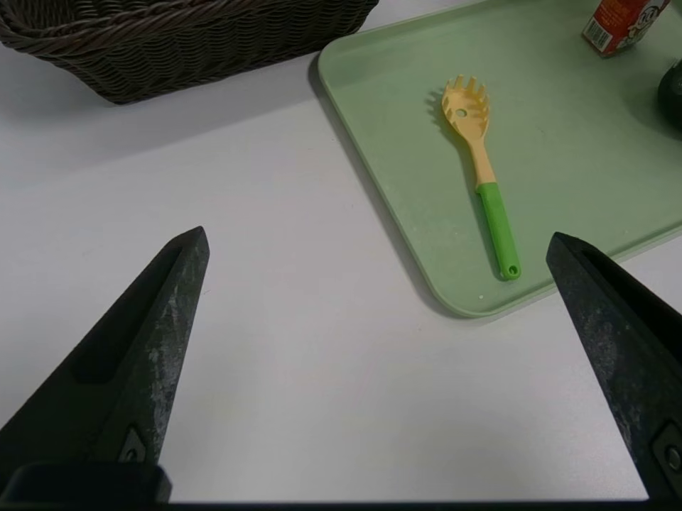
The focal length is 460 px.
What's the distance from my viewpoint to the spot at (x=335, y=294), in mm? Roughly 324 mm from the viewpoint.
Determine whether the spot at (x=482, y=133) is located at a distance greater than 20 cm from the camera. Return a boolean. true
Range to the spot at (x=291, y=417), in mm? Roughly 290 mm from the viewpoint.
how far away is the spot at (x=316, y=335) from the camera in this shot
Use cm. 31.2 cm.
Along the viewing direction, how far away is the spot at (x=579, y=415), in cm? That's 30.2 cm.
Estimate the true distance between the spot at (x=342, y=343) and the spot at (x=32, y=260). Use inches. The distance is about 8.9 in.
